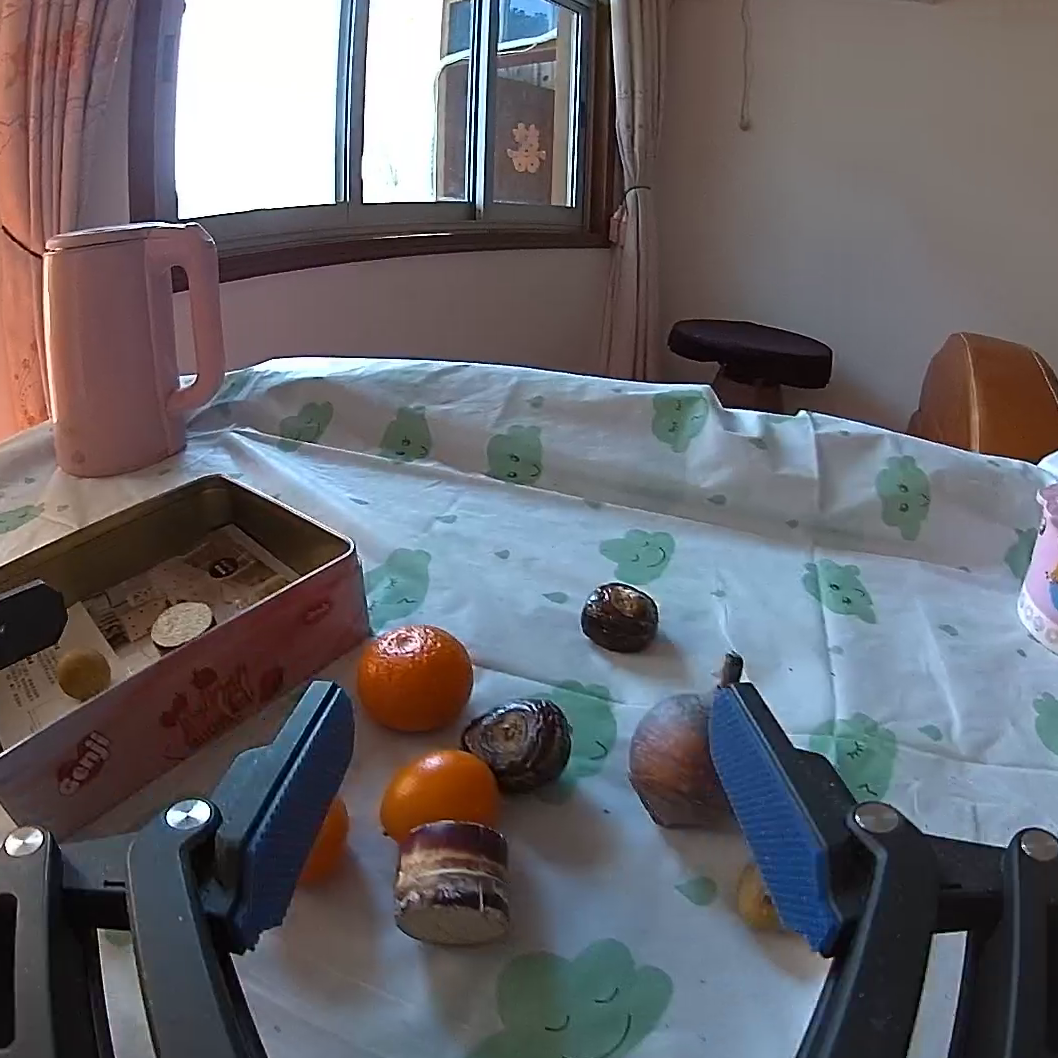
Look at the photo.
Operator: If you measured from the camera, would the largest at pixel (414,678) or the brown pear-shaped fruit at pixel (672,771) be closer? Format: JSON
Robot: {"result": "brown pear-shaped fruit"}
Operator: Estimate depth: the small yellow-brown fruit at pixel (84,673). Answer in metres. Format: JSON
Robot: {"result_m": 0.219}
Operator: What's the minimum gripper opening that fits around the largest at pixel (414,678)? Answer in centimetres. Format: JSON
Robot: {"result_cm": 4.6}
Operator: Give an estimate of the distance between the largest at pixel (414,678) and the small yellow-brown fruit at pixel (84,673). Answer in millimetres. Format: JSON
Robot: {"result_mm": 158}
